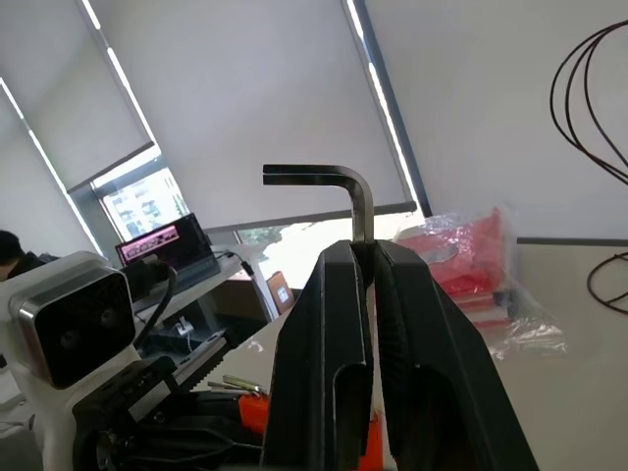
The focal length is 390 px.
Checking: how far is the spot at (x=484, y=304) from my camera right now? Depth: 474 millimetres.
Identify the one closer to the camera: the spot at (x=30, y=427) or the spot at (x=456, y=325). Looks like the spot at (x=456, y=325).
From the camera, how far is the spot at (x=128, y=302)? It's roughly 164 millimetres from the lens.
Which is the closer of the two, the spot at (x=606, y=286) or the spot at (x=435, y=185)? Going with the spot at (x=606, y=286).
